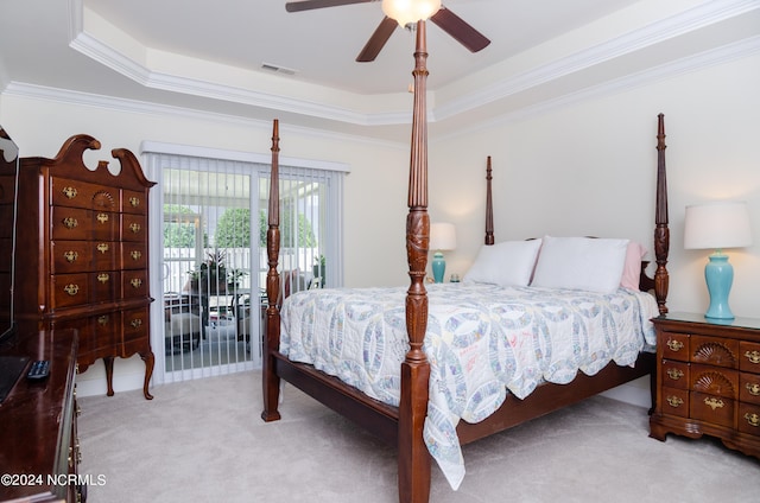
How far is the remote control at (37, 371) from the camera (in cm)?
138.2
